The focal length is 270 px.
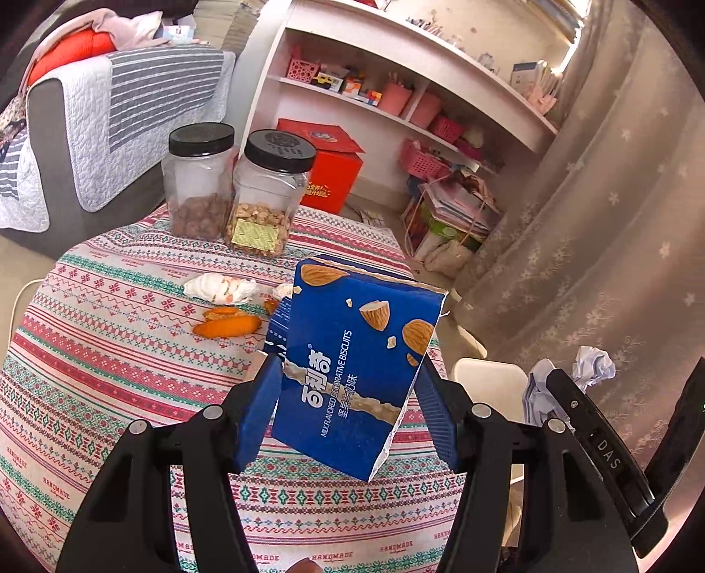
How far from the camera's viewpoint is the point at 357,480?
9.03 inches

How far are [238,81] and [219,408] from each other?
3.873 feet

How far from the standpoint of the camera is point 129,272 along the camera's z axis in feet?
0.88

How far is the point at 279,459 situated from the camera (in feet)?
0.71

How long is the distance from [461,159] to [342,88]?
2.055 feet

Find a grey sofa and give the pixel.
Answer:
(53, 139)

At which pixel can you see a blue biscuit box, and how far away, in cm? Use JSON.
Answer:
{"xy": [358, 366], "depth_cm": 10.2}

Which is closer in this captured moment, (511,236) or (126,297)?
(126,297)

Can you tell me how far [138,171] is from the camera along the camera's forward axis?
458mm

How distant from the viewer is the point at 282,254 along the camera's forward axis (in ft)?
1.32

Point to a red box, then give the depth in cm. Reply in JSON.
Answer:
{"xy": [331, 175], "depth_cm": 79.9}

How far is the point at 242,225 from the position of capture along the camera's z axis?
14.25 inches

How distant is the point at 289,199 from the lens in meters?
0.32

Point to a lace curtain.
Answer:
(594, 220)

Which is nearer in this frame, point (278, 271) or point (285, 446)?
point (285, 446)

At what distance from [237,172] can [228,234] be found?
0.319ft

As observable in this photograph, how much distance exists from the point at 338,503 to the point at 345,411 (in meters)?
0.18

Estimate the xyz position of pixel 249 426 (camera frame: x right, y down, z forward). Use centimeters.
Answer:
(-3.0, 4.1, 7.1)

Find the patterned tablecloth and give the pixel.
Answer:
(110, 353)

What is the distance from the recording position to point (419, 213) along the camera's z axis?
40.68 inches

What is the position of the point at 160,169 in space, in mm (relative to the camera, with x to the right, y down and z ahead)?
(-521, -339, 566)

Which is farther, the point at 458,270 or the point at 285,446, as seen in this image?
the point at 458,270

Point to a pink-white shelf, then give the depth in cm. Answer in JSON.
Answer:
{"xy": [356, 98], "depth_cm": 77.8}
